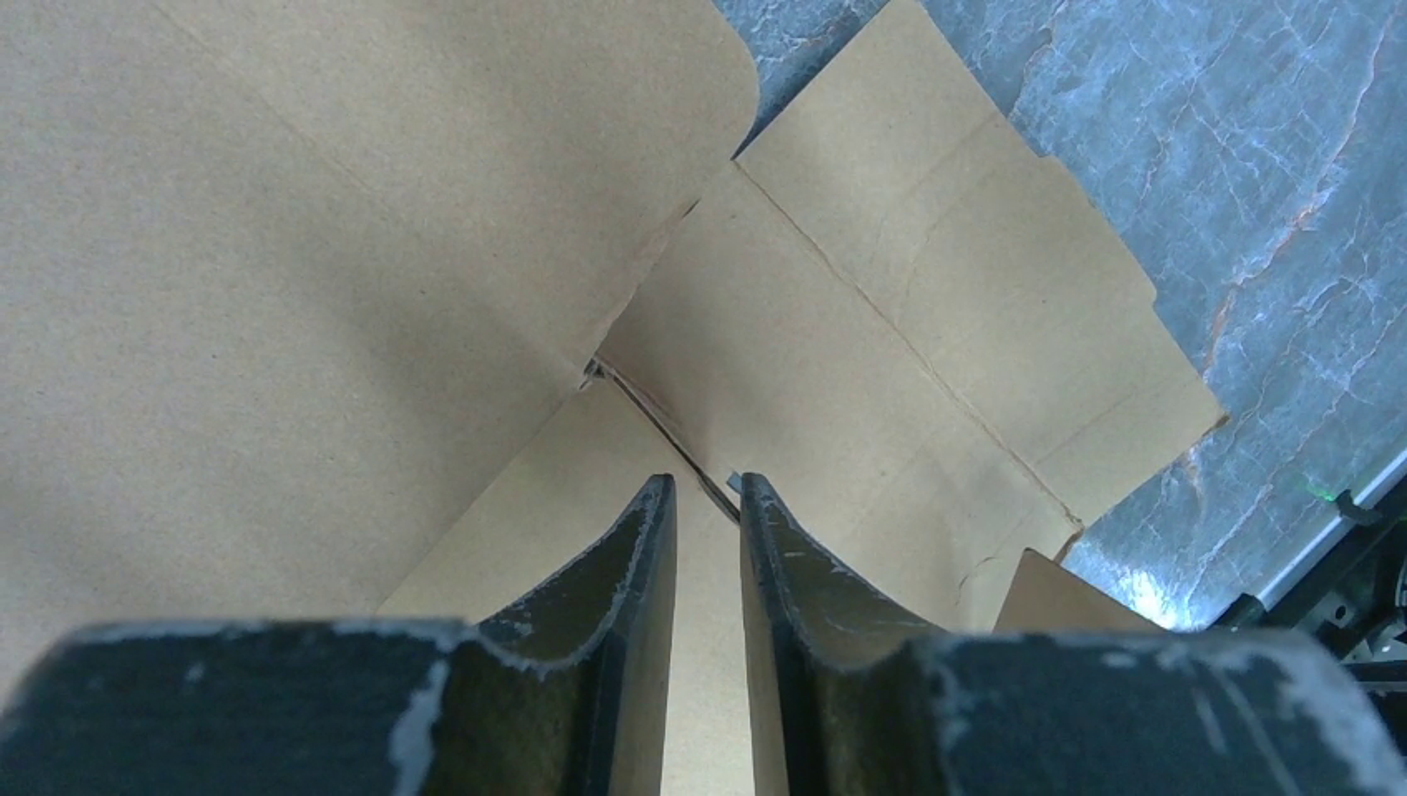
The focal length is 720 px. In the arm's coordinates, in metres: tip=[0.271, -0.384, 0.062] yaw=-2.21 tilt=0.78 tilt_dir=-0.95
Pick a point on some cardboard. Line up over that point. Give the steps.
Cardboard: pixel (550, 506)
Where the gripper would land: (653, 442)
Offset right in the image ≈ -0.028 m
Offset up in the image ≈ -0.016 m
Image right, in the arm's axes = (cos(yaw), sin(yaw)) = (cos(-2.21), sin(-2.21)) = (-0.597, -0.803)
Image up, in the arm's axes = (-sin(yaw), cos(yaw)) = (0.803, -0.597)
Move = offset right * image right + offset up * image up = -0.028 * (-0.597, -0.803) + (-0.016) * (0.803, -0.597) = (0.004, 0.032) m
New position = tip + move = (0.271, -0.384) + (0.004, 0.032) = (0.275, -0.352) m
Length of the move = sqrt(0.004^2 + 0.032^2) = 0.032 m
Lined up already (within 0.02 m)? 0.032 >= 0.02, so no
